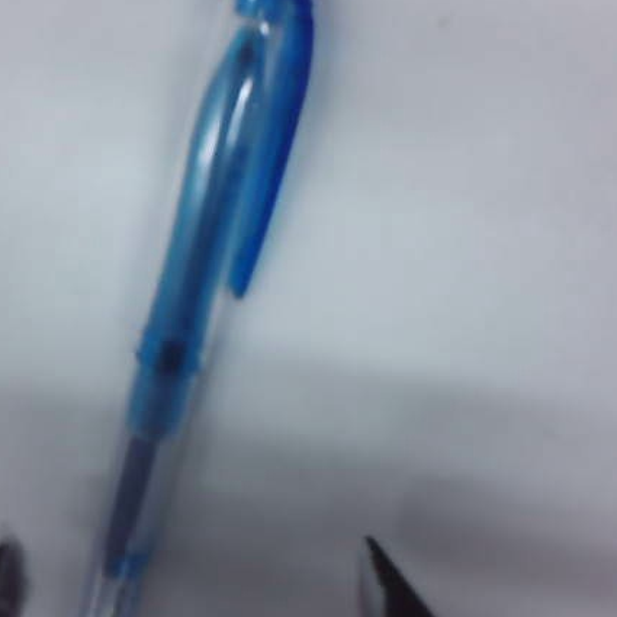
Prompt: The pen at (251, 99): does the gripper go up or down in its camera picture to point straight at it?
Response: Aiming the end effector at the pen at (251, 99) requires, in the camera image, a move up.

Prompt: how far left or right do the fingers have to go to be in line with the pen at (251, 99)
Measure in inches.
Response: The lateral move that lines the hand up with the pen at (251, 99) is 0.3 inches right.

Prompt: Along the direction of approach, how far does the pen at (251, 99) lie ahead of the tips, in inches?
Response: Projected onto the approach axis, the distance from the fingertips to the pen at (251, 99) comes to 1.6 inches.

